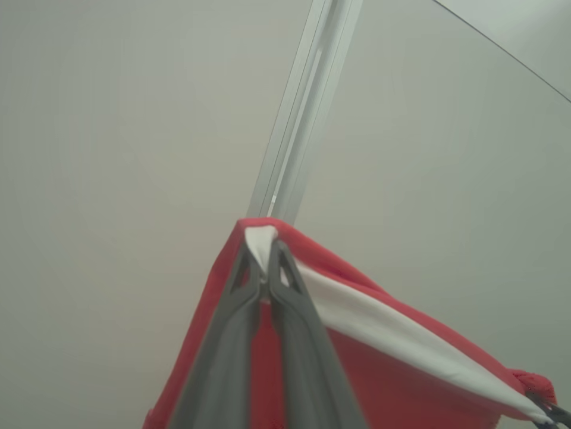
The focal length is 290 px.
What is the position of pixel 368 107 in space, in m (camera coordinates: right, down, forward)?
(0.134, -0.173, 0.482)

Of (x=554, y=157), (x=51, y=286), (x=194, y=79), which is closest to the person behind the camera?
(x=51, y=286)

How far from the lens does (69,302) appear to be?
12.15 inches

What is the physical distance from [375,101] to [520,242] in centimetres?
40.8

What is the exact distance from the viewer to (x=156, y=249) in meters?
0.340

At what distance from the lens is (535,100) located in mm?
595

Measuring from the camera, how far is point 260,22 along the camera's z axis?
420mm

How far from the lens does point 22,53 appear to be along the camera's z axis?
0.321 m

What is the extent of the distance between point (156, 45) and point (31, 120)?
7.03 inches

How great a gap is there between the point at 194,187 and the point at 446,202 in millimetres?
433

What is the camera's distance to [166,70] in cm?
37.8

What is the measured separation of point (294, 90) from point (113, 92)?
0.831 feet

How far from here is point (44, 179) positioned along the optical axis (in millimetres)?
301

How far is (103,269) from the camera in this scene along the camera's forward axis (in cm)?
31.9

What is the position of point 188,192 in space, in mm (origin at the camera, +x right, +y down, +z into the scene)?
(-134, -29, 399)

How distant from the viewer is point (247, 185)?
1.445 feet

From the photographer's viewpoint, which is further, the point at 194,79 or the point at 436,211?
the point at 436,211

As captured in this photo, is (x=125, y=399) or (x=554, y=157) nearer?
(x=125, y=399)

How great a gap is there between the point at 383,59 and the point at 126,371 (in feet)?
1.909

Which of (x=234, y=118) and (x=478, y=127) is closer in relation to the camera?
(x=234, y=118)

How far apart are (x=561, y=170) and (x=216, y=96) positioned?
0.725 meters

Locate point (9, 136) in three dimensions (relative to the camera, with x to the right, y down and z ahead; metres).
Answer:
(-0.314, -0.088, 0.304)

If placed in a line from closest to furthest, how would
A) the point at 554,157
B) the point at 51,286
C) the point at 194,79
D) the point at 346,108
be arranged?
the point at 51,286, the point at 194,79, the point at 346,108, the point at 554,157
